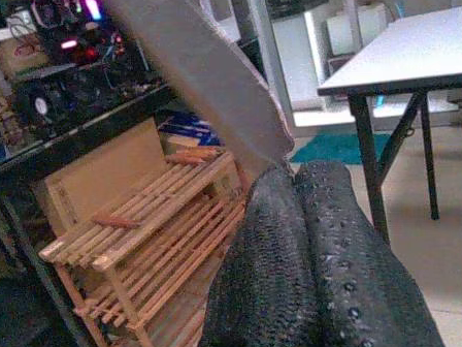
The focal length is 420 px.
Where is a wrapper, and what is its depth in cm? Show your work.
Pixel: (174, 27)
Endpoints: (141, 44), (193, 1)
Size in pixels = sqrt((193 - 141)^2 + (44 - 1)^2) = 67 px
Real size: about 1.6 cm
Distance = focal length * real size / size in pixels = 420 * 1.6 / 67 = 10.0 cm
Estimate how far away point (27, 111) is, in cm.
122.1
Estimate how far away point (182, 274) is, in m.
1.111
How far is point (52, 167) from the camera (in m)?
1.063
